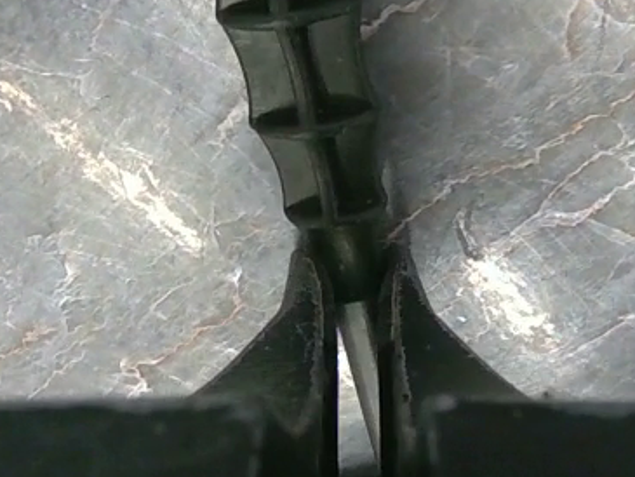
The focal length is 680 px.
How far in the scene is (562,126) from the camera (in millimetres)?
123

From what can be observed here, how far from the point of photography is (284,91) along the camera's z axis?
111mm

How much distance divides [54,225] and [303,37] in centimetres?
7.9

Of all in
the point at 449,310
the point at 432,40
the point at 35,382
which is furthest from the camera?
the point at 35,382

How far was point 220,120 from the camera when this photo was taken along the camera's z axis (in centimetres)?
13.0

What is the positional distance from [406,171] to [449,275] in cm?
3.1

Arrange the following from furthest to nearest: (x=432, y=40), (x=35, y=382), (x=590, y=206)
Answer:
(x=35, y=382), (x=590, y=206), (x=432, y=40)

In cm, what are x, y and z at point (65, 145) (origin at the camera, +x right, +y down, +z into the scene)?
(-5.0, -1.9, 13.8)

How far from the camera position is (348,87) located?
0.364 ft

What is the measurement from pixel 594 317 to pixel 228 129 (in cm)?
9.4

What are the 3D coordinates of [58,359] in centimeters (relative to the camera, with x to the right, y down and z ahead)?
(-6.7, 3.1, 18.6)

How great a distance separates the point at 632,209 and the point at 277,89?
0.252 feet

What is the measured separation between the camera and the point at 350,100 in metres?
0.112

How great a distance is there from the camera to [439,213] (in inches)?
5.53

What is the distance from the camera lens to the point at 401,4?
11.1 cm

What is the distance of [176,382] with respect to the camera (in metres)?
0.188

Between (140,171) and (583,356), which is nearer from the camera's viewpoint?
(140,171)

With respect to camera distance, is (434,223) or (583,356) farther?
(583,356)

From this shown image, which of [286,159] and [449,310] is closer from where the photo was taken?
[286,159]

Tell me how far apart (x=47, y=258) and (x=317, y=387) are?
0.100m

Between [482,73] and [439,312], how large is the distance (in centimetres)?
6.3

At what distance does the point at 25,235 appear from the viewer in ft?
0.512

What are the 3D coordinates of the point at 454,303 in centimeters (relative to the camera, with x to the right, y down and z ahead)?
(3.2, 1.5, 15.8)
